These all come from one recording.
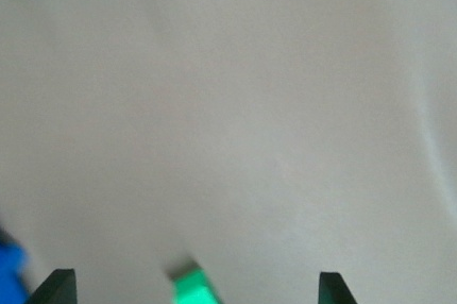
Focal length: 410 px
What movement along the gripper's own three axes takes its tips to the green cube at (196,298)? 1.8 centimetres left, 12.3 centimetres down, 25.3 centimetres forward
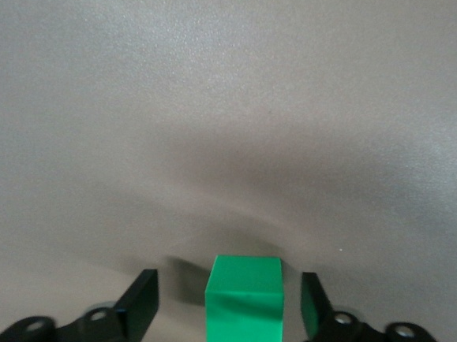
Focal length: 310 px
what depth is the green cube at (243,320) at 13.0 centimetres
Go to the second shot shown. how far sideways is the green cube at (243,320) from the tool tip 0.9 centimetres right
